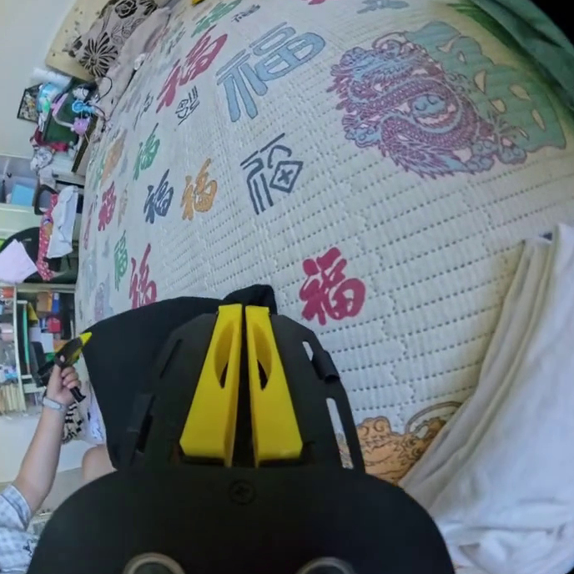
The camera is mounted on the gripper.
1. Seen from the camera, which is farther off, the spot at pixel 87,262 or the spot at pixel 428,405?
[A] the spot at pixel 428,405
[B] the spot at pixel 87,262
B
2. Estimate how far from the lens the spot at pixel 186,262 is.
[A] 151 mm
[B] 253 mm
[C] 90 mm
B
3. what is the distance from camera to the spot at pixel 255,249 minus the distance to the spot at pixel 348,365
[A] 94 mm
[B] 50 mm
B
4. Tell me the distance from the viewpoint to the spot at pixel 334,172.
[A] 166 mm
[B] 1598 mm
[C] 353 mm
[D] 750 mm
A
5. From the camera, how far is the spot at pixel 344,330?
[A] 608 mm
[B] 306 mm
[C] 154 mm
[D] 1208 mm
C
